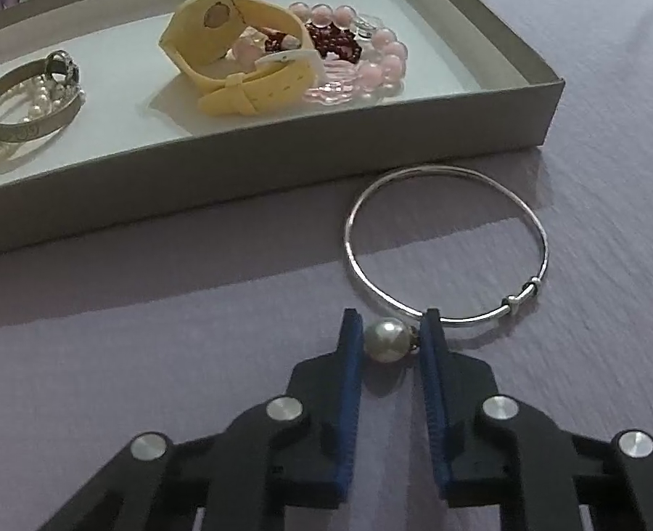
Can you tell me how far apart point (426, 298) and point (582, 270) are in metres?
0.061

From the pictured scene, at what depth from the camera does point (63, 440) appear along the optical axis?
116 mm

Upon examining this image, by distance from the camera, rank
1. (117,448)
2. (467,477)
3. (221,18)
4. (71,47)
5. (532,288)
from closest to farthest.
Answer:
(467,477) < (117,448) < (532,288) < (221,18) < (71,47)

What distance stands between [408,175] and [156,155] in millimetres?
94

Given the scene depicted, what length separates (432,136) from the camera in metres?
0.156

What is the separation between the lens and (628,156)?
0.574 feet

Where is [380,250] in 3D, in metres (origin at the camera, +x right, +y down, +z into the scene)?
(0.018, -0.005, 0.151)

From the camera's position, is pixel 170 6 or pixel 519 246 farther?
pixel 170 6

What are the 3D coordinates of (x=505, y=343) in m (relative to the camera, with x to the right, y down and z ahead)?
(0.055, 0.026, 0.130)

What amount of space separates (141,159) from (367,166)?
0.081 m

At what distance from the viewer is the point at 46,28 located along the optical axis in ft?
0.795

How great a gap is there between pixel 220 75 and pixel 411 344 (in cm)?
15.5

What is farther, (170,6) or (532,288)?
(170,6)

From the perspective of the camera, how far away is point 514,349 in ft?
0.422

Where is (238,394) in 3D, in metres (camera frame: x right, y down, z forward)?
(-0.026, 0.038, 0.125)

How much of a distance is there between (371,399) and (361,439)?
0.012 metres

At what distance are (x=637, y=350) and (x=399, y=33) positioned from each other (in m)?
0.208

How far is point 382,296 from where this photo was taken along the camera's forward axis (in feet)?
0.458

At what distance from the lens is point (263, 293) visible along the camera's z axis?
14.3 centimetres

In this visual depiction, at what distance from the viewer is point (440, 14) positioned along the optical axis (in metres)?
0.232

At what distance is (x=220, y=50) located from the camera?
20.3 centimetres

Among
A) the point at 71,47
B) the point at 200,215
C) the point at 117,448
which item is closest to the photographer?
the point at 117,448

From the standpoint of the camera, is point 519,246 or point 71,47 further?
point 71,47
